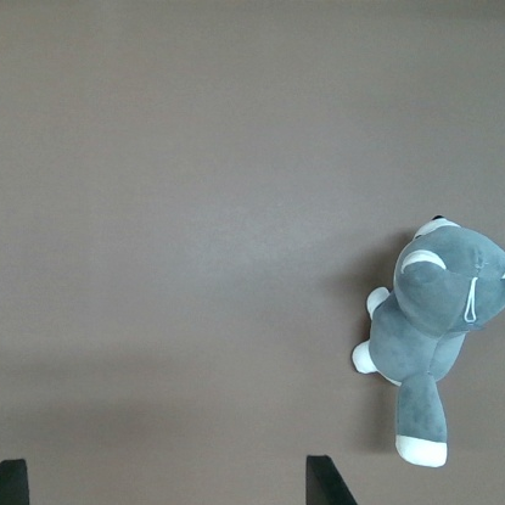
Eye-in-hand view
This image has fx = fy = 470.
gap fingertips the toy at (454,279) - 0.408 m
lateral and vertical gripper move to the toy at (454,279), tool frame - 0.268 m right, then 0.039 m up
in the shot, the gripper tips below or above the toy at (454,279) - below
